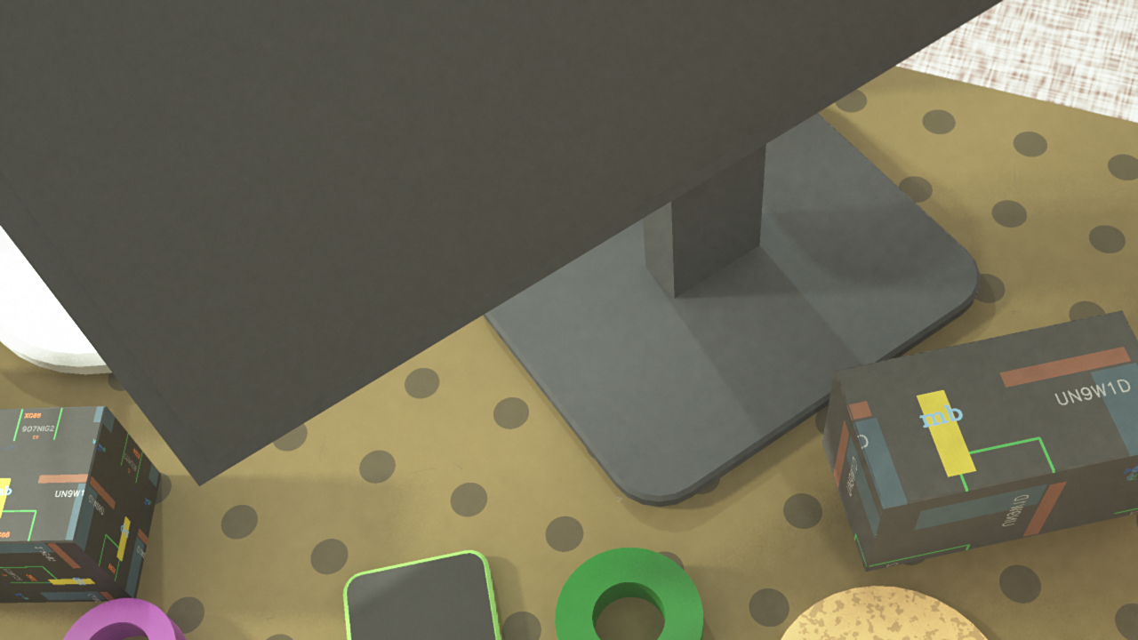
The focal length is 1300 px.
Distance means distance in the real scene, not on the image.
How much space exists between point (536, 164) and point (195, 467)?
7.03 inches

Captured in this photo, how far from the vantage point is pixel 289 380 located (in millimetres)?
506

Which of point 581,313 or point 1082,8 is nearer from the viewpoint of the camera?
point 581,313

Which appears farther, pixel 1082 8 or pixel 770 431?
pixel 1082 8

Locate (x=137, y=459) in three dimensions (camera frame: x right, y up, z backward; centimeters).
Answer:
(-20.5, -6.6, -61.9)

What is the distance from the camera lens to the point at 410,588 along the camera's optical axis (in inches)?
23.45

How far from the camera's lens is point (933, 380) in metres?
0.56

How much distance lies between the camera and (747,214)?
2.123 ft

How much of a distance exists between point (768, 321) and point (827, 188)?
90mm

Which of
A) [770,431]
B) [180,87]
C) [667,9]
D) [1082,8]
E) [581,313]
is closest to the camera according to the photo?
[180,87]

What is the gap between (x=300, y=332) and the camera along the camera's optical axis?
489 millimetres

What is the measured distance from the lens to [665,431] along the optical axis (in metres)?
0.62

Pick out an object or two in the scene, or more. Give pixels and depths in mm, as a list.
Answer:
- box (987, 440): 542 mm

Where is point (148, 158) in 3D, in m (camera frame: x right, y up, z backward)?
(-0.125, 0.048, -0.387)

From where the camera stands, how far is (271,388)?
0.50 m

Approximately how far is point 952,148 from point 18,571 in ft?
1.70

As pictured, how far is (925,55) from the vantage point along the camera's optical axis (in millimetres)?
1562

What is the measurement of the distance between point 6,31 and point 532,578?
1.165 ft
